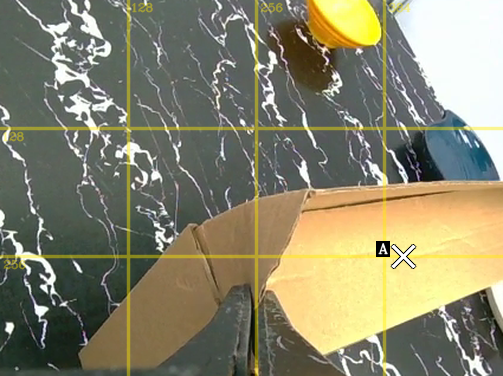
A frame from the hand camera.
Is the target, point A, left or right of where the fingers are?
Right
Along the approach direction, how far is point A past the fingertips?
6.1 cm
